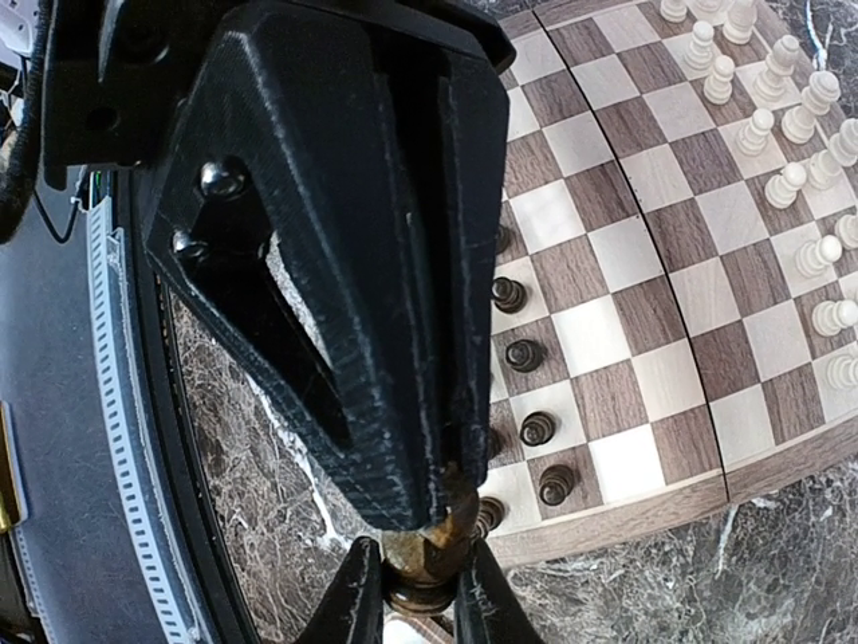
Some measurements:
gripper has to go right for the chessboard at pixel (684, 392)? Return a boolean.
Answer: true
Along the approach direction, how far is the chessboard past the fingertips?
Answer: 87 mm
